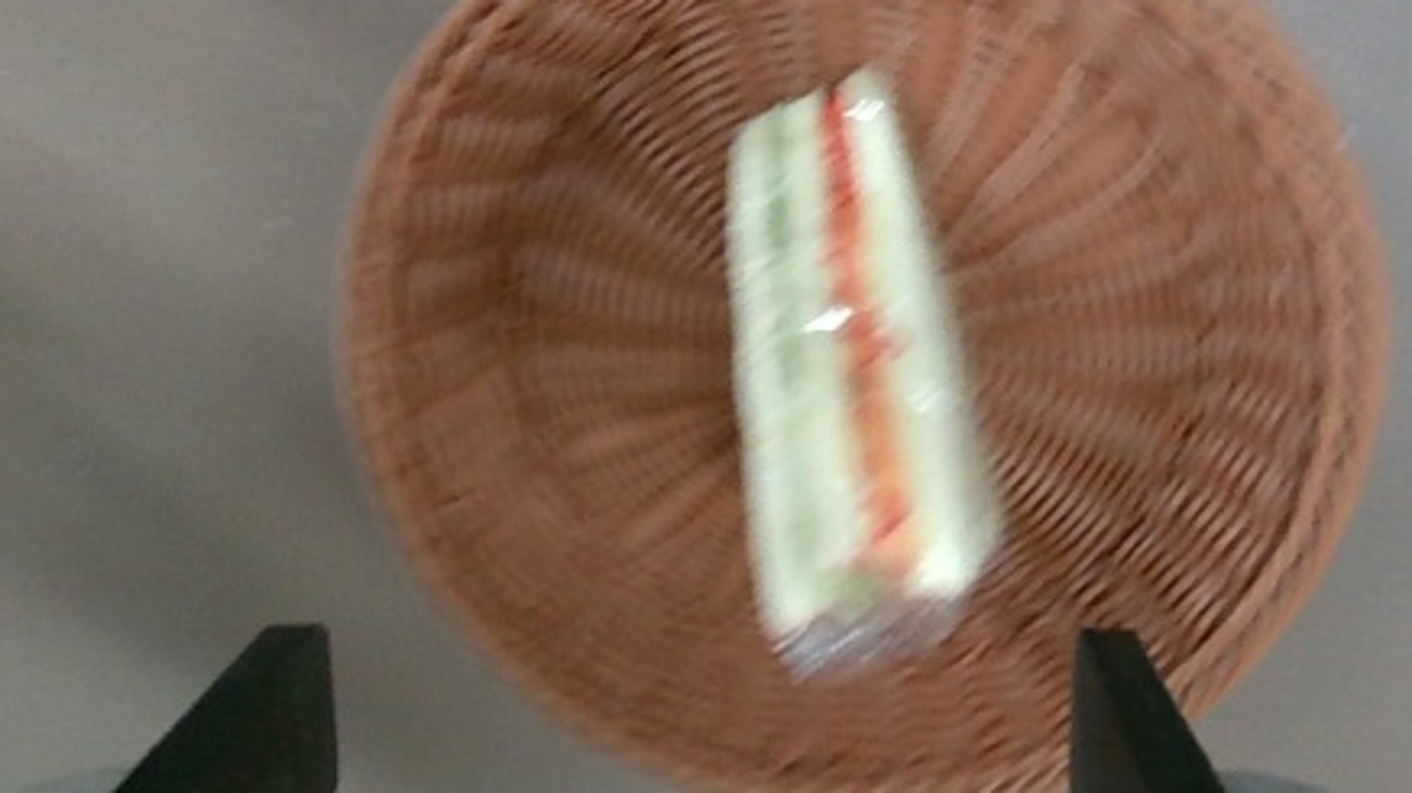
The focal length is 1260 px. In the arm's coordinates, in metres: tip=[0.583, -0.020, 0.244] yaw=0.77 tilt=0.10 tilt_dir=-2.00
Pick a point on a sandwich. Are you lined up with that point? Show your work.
Sandwich: pixel (856, 390)
Going straight down, the gripper lands at: (808, 330)
Error right in the image ~ 0.012 m
Error up in the image ~ -0.012 m
Image right, in the arm's axes = (cos(yaw), sin(yaw)) = (cos(0.77), sin(0.77)) = (0.718, 0.696)
Image up, in the arm's axes = (-sin(yaw), cos(yaw)) = (-0.696, 0.718)
Move = error right * image right + error up * image up = 0.012 * (0.718, 0.696) + (-0.012) * (-0.696, 0.718) = (0.017, 0.000) m
New position = tip + move = (0.583, -0.020) + (0.017, 0.000) = (0.600, -0.020) m
Length of the move = sqrt(0.017**2 + 0.000**2) = 0.017 m
Lined up (within 0.02 m)? 0.017 < 0.02, so yes
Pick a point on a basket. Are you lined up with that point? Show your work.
Basket: pixel (503, 192)
Going straight down, the gripper lands at: (808, 330)
Error right in the image ~ -0.099 m
Error up in the image ~ 0.023 m
Image right, in the arm's axes = (cos(yaw), sin(yaw)) = (cos(0.77), sin(0.77)) = (0.718, 0.696)
Image up, in the arm's axes = (-sin(yaw), cos(yaw)) = (-0.696, 0.718)
Move = error right * image right + error up * image up = -0.099 * (0.718, 0.696) + 0.023 * (-0.696, 0.718) = (-0.087, -0.052) m
New position = tip + move = (0.583, -0.020) + (-0.087, -0.052) = (0.496, -0.072) m
Length of the move = sqrt((-0.087)**2 + (-0.052)**2) = 0.101 m
Lined up (within 0.02 m)? 0.101 >= 0.02, so no
